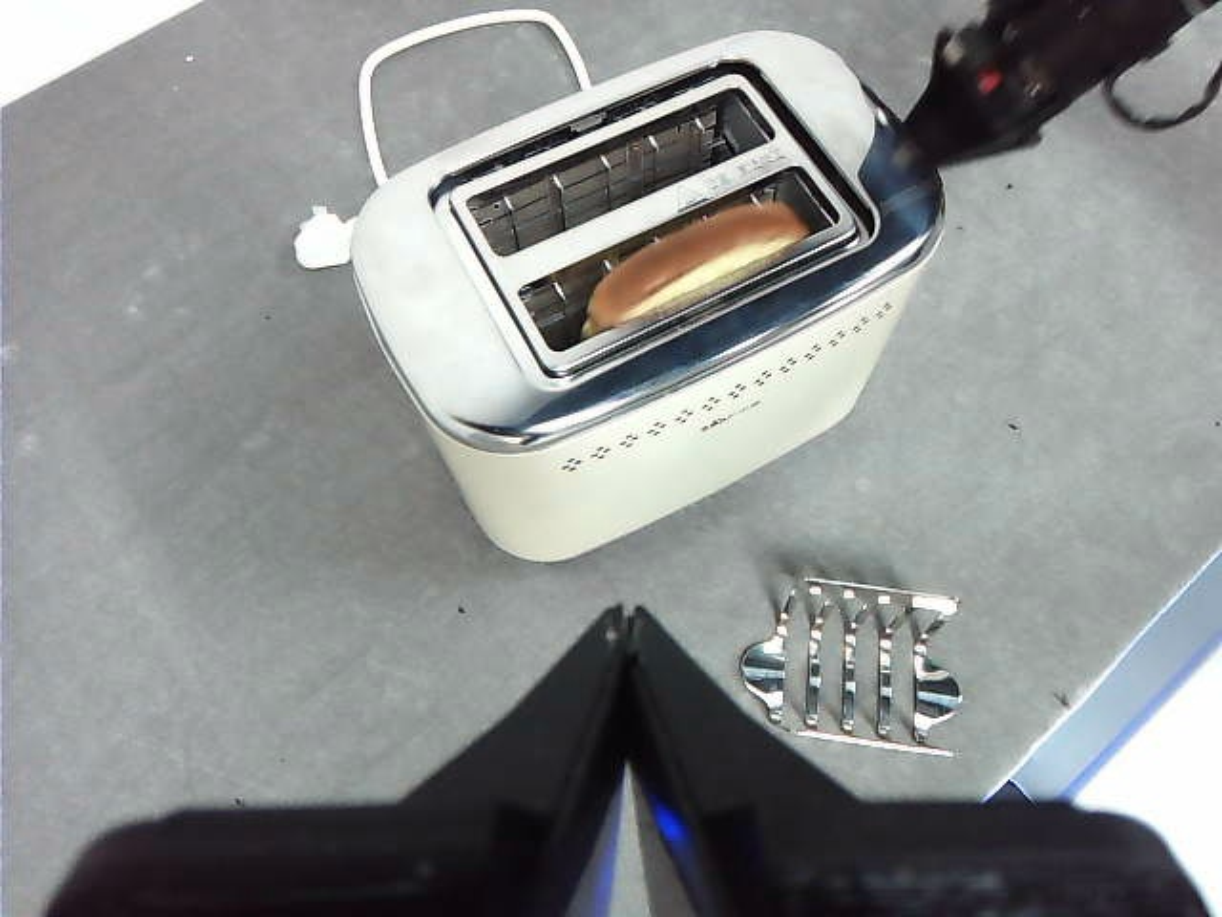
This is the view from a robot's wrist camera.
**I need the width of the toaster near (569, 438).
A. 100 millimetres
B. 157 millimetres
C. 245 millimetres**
C.

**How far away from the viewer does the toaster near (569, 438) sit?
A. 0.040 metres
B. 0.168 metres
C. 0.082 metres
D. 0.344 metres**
D.

